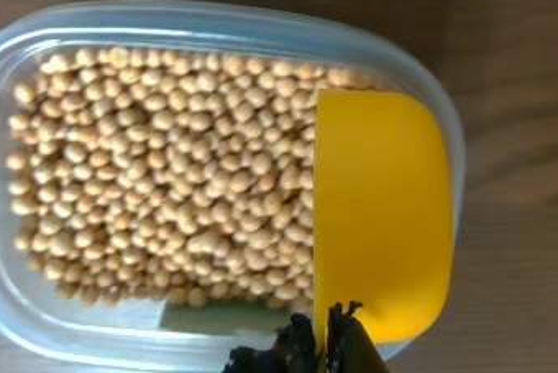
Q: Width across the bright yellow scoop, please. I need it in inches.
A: ~1.2 in.
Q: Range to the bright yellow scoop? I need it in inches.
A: ~4.6 in.
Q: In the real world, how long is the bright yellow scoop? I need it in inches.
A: ~2.2 in.
